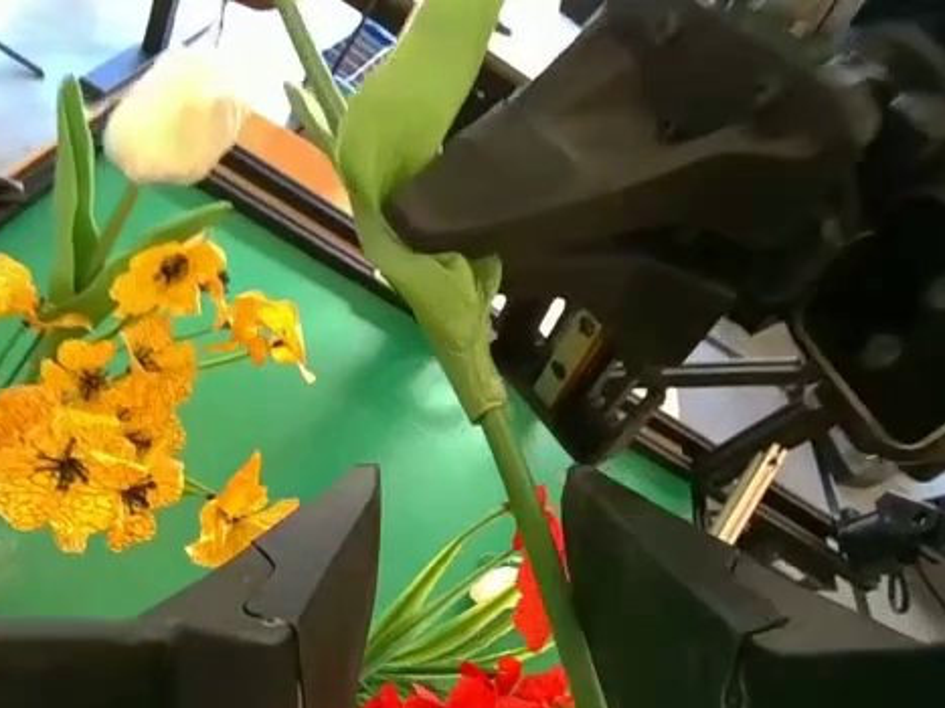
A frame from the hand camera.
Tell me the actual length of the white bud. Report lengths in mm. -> About 44 mm
